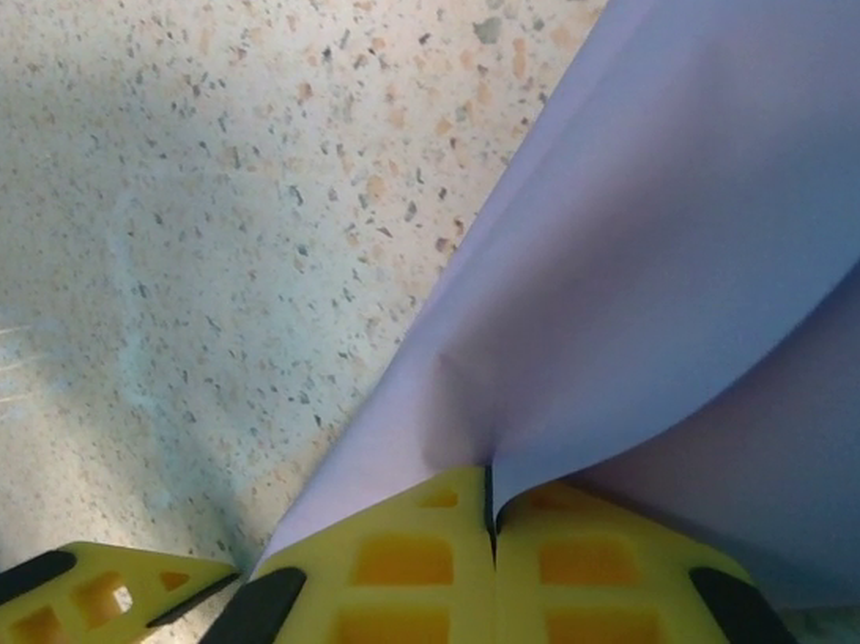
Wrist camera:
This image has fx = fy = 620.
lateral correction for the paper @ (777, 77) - Right.
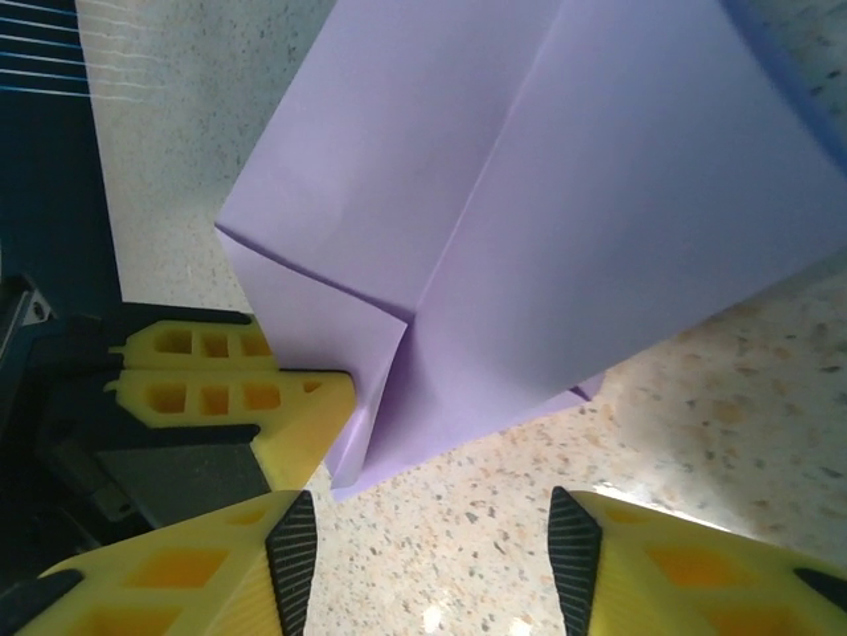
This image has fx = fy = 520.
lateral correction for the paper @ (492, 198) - Right.
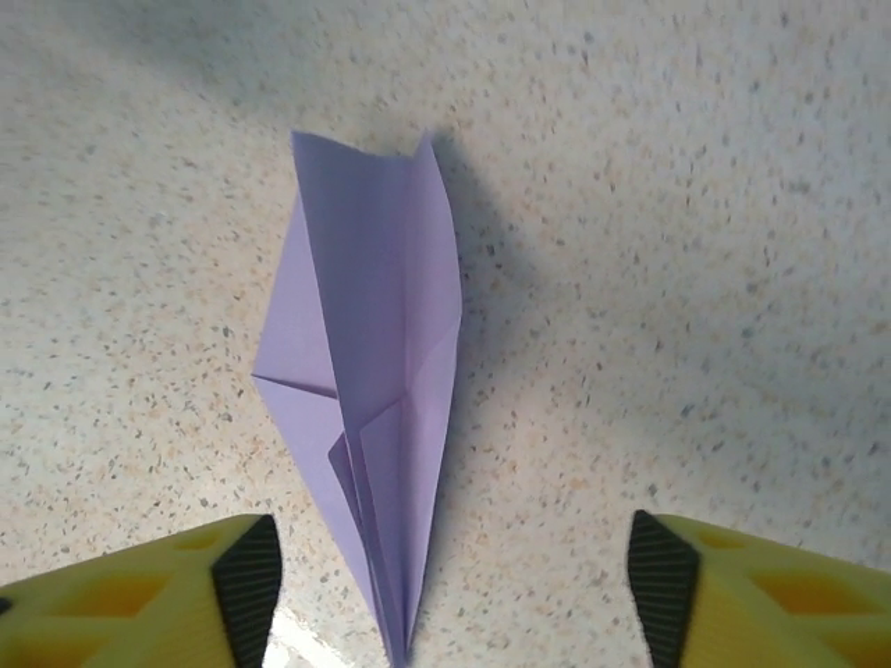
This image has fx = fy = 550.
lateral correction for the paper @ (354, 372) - Left.
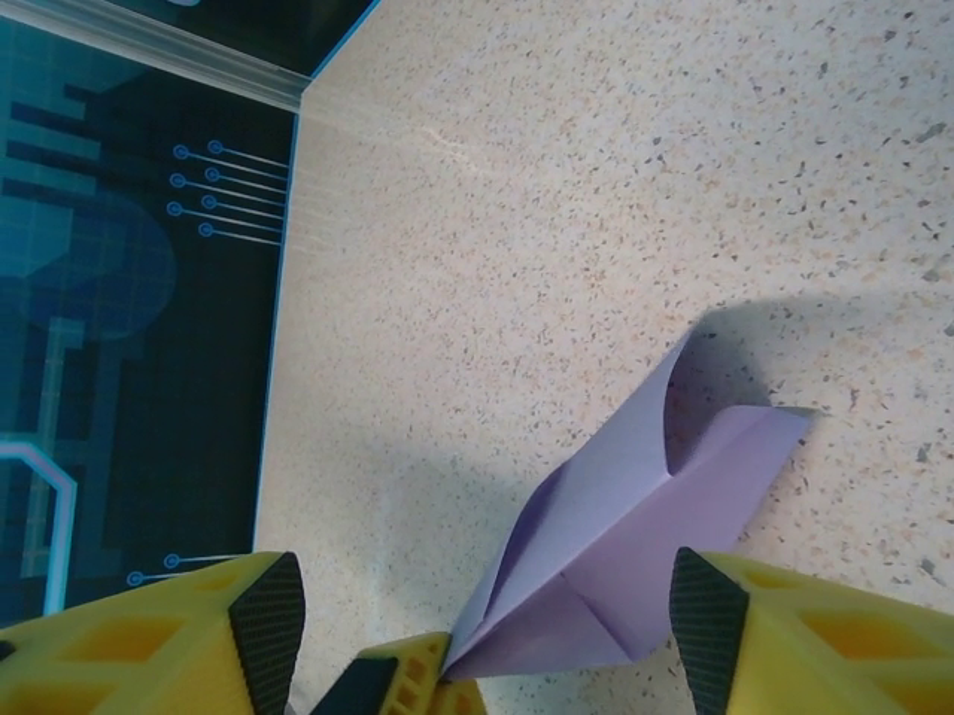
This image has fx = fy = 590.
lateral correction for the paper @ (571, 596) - Right.
